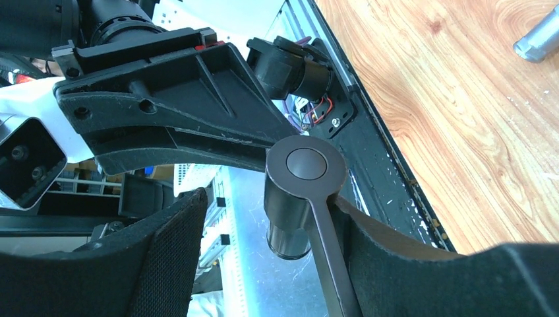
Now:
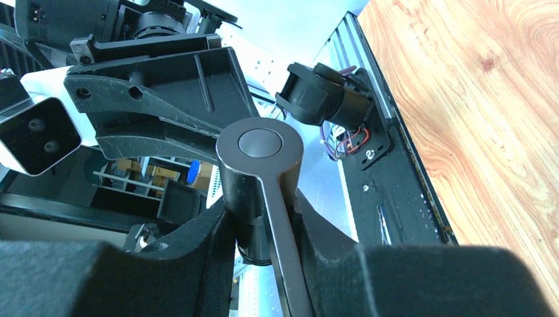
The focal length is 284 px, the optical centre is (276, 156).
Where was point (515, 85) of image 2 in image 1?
[460, 44]
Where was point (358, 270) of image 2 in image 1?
on the gripper
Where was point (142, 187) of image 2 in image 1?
[96, 185]
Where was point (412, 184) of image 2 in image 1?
[378, 146]
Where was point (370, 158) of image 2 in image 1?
[336, 126]
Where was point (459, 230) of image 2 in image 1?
[423, 181]
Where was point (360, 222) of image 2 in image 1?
hidden
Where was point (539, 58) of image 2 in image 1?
[479, 18]
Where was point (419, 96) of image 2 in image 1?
[376, 62]
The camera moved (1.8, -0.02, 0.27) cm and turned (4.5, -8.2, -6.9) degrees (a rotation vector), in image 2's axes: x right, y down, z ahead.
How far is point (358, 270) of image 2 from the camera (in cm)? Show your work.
Same point in image 1: it moves with the camera, so can't triangulate
Depth ≈ 3.3 cm
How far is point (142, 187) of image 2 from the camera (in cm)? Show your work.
Same point in image 1: (96, 185)
Lens distortion: small
Corrected for the turn = (96, 185) rotated by (-4.5, 8.2, 6.9) degrees = (144, 187)
Disparity in x = 144 − 142 = 2 px, too small to triangulate
Depth ≈ 478.7 cm
